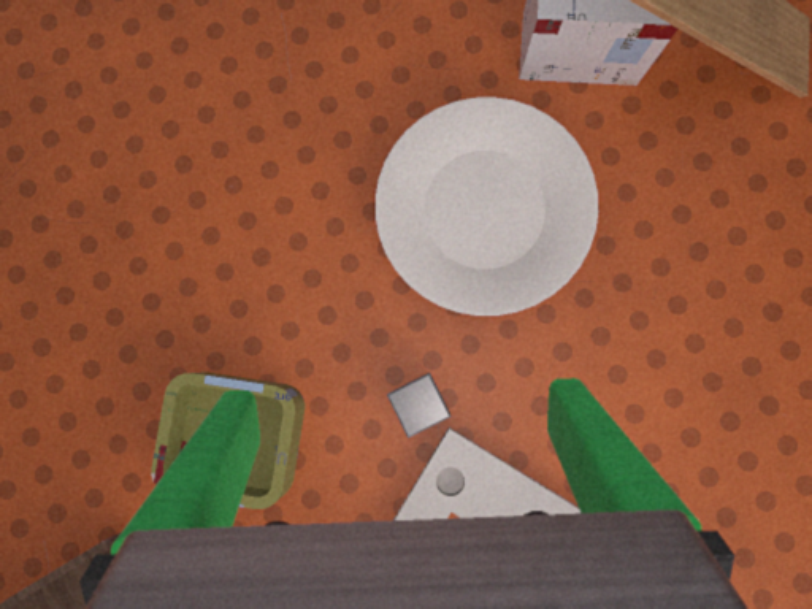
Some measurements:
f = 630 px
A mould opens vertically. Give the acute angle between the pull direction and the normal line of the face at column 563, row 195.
about 22°
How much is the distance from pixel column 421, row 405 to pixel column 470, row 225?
about 12.3 centimetres
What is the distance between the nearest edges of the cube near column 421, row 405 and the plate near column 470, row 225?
about 4.2 centimetres
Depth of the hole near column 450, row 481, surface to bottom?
about 0.8 centimetres
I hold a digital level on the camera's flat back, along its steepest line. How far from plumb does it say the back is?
about 85°
